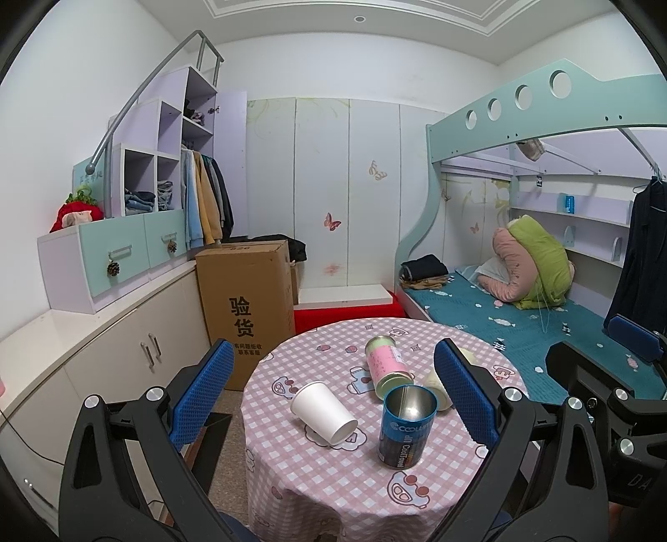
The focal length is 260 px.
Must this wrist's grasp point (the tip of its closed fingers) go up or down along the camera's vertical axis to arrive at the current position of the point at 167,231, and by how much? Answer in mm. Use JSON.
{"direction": "up", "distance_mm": 211}

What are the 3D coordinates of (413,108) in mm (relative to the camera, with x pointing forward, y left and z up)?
(1657, -619, 1256)

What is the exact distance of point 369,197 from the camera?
5.935 ft

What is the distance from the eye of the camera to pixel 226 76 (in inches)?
57.47

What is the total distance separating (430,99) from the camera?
5.426ft

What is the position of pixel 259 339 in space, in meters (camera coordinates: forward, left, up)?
(1.238, 0.381, -0.364)

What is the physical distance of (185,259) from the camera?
3.937 feet

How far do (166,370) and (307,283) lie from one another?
1.25 m

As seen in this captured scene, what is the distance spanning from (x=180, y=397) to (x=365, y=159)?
1888 mm

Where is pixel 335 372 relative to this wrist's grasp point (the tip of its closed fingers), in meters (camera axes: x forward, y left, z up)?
(0.357, -0.002, -0.175)

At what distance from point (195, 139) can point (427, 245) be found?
194.7cm

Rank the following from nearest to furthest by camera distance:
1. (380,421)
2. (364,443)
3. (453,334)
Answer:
(364,443) → (380,421) → (453,334)

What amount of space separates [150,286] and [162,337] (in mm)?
206

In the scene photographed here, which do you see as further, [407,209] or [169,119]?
[407,209]

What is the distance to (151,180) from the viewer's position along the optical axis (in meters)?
0.89

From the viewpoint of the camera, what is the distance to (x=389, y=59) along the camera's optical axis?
1.54 m

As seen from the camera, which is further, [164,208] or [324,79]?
[324,79]

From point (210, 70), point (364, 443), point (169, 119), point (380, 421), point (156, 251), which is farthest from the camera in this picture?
point (210, 70)

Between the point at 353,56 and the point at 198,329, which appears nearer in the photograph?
the point at 198,329

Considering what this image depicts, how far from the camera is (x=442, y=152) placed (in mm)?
1540

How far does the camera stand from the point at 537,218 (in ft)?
4.94

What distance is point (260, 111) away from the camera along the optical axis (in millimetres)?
1576

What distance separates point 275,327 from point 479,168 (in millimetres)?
1944

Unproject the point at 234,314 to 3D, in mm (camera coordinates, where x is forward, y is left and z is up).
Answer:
(1193, 497, -231)

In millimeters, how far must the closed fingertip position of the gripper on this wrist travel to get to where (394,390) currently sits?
201

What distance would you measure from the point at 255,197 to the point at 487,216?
189.7 cm

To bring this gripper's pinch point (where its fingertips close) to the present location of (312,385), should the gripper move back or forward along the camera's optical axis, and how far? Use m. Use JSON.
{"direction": "forward", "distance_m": 0.224}
